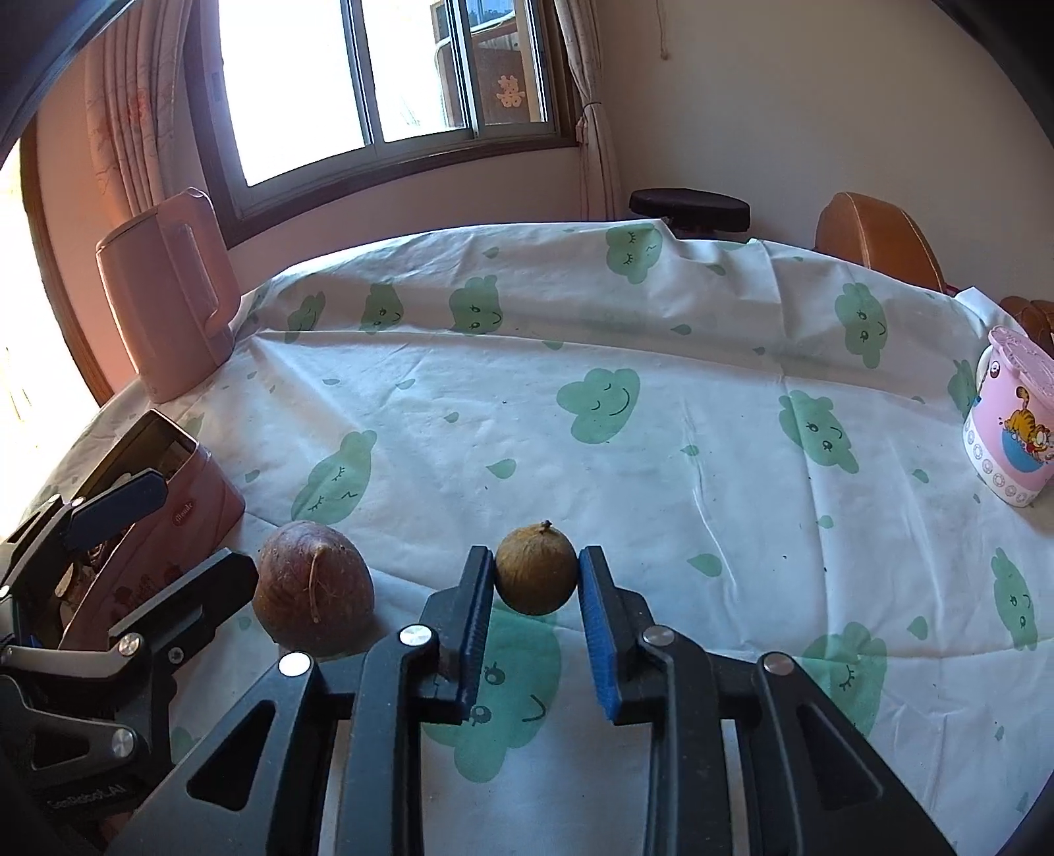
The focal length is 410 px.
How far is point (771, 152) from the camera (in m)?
1.381
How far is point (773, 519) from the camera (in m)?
0.148
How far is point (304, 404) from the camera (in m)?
0.251
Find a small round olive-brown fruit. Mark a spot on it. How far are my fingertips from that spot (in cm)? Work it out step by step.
Where the fingertips would meet: at (534, 564), depth: about 12.9 cm
Small round olive-brown fruit: at (535, 568), depth: about 11.0 cm
Ahead = object depth - fingertip depth = 11.0 - 12.9 = -1.9 cm
Right of the fingertips: about 0.0 cm
Down from the fingertips: about -0.4 cm
Total distance = sqrt(ahead^2 + right^2 + down^2) = sqrt((-1.9)^2 + 0.0^2 + (-0.4)^2) = 1.9 cm
